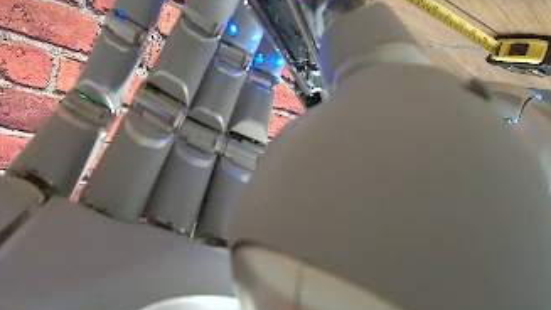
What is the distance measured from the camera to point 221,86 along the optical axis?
12.1 cm

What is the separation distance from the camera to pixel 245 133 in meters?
0.13

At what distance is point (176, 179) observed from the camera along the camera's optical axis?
0.11 meters

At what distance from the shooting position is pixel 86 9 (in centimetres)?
55.3

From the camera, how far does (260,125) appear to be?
132mm

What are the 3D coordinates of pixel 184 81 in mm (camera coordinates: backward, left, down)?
(-111, 28, -21)

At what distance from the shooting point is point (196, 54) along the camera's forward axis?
0.11 metres

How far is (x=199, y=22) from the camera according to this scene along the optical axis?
11.1 cm

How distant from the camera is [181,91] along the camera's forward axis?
110mm

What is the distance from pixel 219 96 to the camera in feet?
0.40

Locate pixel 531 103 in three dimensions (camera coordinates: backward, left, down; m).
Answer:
(-0.358, -0.201, -0.040)
